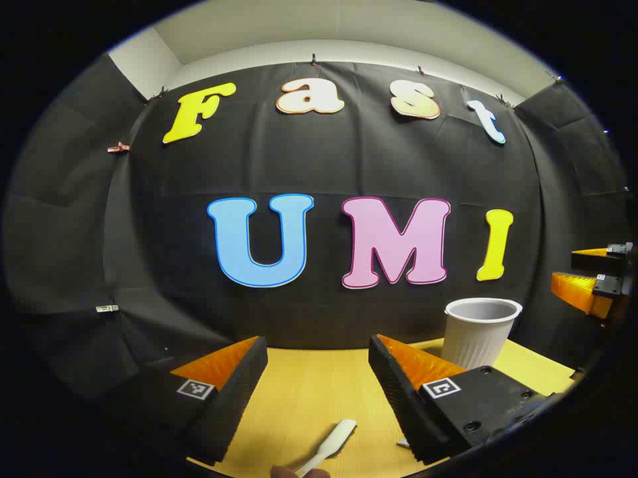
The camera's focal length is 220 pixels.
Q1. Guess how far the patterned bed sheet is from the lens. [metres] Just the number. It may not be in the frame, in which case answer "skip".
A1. skip

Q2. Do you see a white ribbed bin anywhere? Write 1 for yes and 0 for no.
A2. 1

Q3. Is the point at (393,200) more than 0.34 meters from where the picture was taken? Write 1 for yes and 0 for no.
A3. 1

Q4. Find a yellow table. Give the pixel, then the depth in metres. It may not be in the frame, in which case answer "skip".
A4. (300,392), 0.414 meters

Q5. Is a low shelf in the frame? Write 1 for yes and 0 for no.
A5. 0

